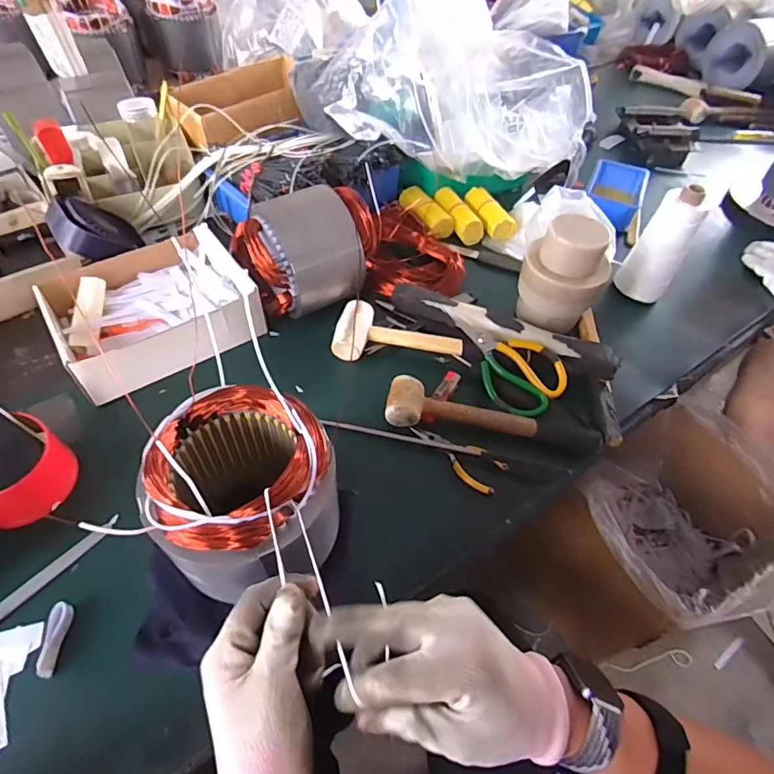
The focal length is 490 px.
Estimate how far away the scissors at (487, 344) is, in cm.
65.0
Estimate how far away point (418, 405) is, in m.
0.579
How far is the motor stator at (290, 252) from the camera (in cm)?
67.1
